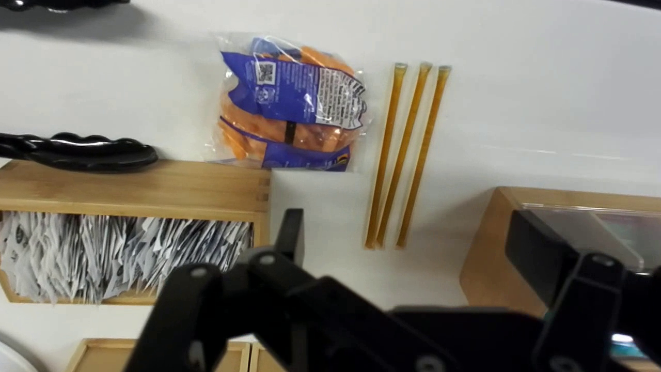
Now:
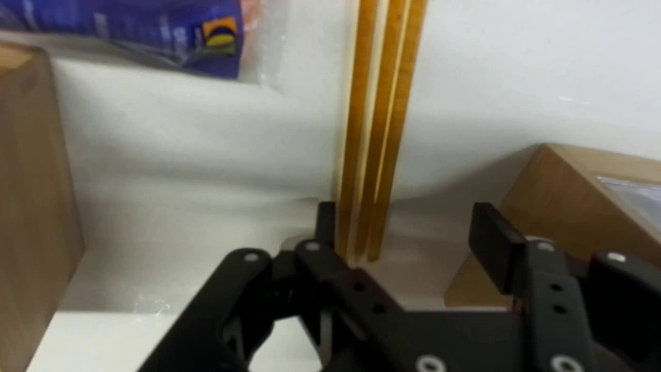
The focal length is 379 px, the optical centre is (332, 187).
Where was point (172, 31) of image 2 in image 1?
[328, 162]
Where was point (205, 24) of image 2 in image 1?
[338, 157]
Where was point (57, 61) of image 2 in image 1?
[274, 169]
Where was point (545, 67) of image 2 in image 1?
[486, 155]
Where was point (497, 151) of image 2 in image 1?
[471, 194]
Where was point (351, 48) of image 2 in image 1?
[392, 155]
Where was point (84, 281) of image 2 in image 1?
hidden
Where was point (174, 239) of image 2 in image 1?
[308, 245]
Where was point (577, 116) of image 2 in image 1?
[511, 175]
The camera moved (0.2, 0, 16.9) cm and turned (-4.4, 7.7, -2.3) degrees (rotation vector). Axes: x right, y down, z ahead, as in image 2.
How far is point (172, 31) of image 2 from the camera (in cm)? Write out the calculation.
Match in image 1: (328, 162)
Lens distortion: small
Corrected for the turn = (328, 162) rotated by (4.4, -7.7, 2.3) degrees = (278, 131)
Disparity in x = 278 − 172 = 106 px
Pixels from centre = 278 − 332 = -54 px
Depth = (focal length × move right − pixels from centre × move ahead) / disparity = (379 × 0.2 − (-54) × 16.9) / 106 = (75.8 − (-912.6)) / 106 = 988.4 / 106 = 9.3 cm
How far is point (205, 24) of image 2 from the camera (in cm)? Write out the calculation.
Match in image 1: (338, 157)
Lens distortion: small
Corrected for the turn = (338, 157) rotated by (4.4, -7.7, 2.3) degrees = (288, 126)
Disparity in y = 126 − 24 = 102 px
Pixels from centre = 126 − 187 = -61 px
Depth = (focal length × move down − pixels from centre × move ahead) / disparity = (379 × 0 − (-61) × 16.9) / 102 = (0 − (-1030.9)) / 102 = 1030.9 / 102 = 10.1 cm
